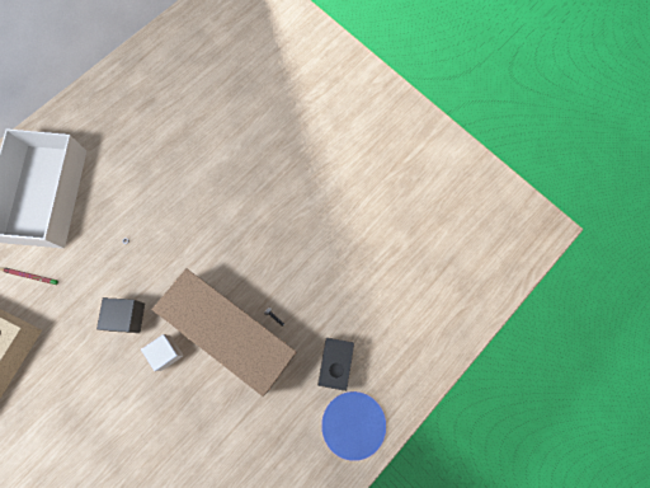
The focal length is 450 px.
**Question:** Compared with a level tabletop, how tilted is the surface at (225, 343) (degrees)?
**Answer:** 0

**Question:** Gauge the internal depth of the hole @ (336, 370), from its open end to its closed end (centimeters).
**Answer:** 1

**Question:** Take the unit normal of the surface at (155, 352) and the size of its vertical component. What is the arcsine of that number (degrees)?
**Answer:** 90

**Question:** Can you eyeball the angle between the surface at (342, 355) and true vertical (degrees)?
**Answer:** 90

